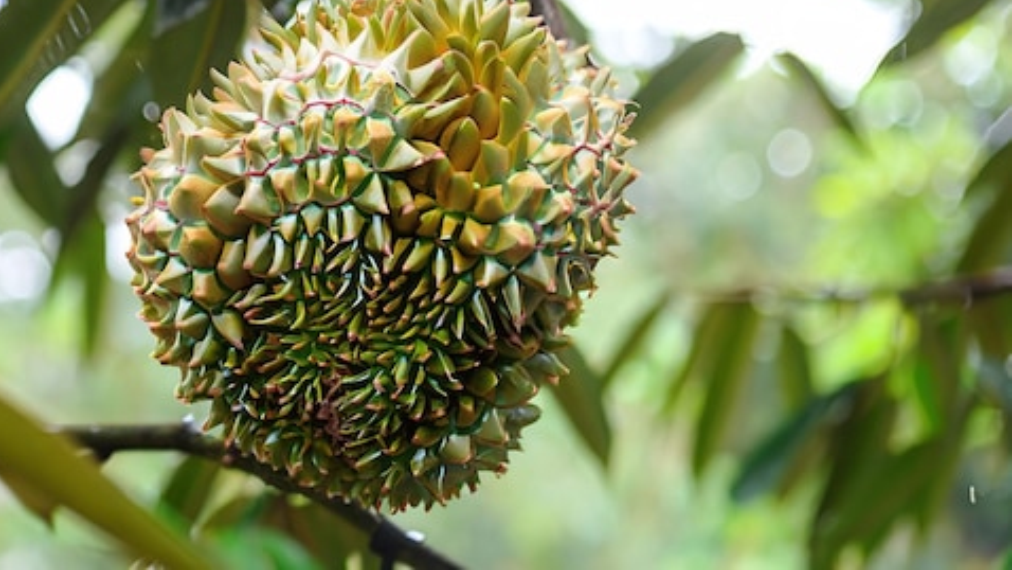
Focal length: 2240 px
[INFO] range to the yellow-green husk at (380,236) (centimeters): 76.1
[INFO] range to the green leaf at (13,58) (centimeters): 108.1
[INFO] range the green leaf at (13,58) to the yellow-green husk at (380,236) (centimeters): 37.2
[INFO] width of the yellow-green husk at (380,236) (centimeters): 18.1
